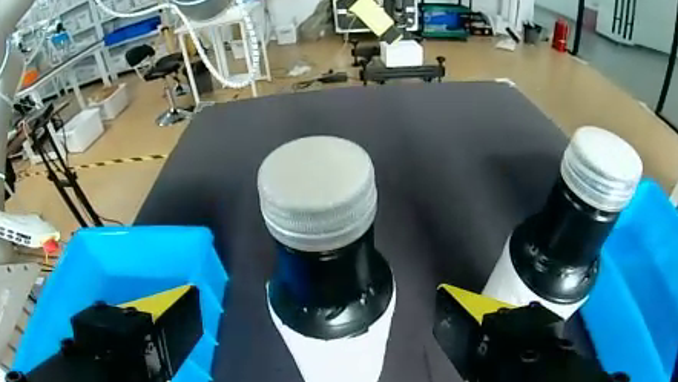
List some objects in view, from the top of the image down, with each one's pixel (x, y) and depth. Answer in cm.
- red fire extinguisher: [560, 32], 296.4 cm
- white storage bin: [287, 34], 361.4 cm
- blue plastic bin: [117, 36], 312.7 cm
- black office chair: [167, 68], 207.0 cm
- white storage bin: [115, 98], 246.0 cm
- white storage bin: [86, 126], 207.8 cm

